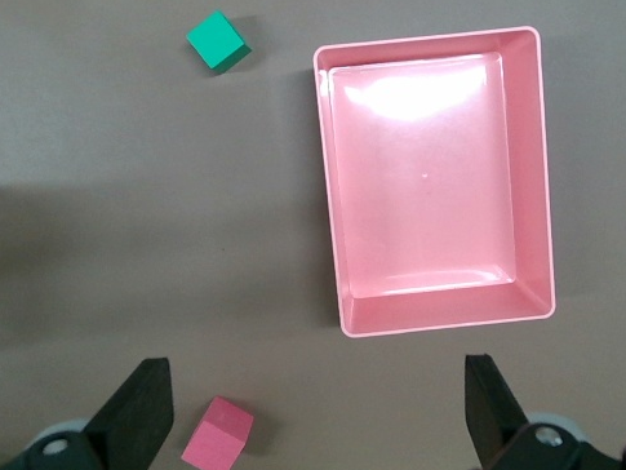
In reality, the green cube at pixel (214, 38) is 2.0 inches wide.
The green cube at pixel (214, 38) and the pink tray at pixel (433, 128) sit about 11.2 inches from each other.
